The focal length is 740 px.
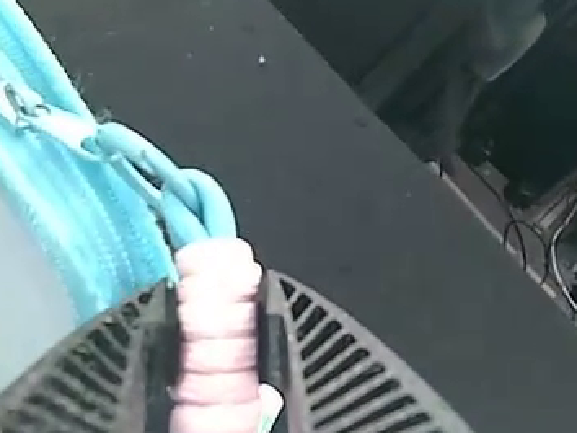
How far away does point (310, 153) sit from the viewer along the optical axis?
0.463m

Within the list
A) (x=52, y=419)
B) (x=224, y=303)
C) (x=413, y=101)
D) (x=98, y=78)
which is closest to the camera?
(x=52, y=419)

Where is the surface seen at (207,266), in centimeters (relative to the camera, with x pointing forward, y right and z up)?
(12.5, -1.4, -0.8)

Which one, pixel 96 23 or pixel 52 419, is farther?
pixel 96 23

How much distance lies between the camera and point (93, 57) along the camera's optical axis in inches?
16.86

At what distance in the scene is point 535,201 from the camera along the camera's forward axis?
1.638m

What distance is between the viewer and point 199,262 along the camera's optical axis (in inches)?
4.94

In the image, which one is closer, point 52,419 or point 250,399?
point 52,419

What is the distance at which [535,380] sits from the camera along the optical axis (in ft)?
1.455

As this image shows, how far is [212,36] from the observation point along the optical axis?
48.3 centimetres

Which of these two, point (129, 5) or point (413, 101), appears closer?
point (129, 5)

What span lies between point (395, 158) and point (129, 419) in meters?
0.415

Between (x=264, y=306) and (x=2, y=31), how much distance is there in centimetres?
8.7

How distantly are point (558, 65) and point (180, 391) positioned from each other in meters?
1.584

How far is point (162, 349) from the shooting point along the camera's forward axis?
0.117m

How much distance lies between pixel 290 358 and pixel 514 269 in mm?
406

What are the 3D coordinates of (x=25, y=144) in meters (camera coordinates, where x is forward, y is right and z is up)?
(0.159, -0.057, 0.016)

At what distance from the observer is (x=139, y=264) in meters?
0.164

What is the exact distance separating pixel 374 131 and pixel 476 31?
0.343 m

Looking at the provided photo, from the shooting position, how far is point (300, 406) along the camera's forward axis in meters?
0.098

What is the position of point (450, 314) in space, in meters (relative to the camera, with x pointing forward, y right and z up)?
(0.442, 0.095, -0.057)

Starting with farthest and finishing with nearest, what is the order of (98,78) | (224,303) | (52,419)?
(98,78)
(224,303)
(52,419)

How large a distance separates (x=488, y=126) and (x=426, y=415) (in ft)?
5.358
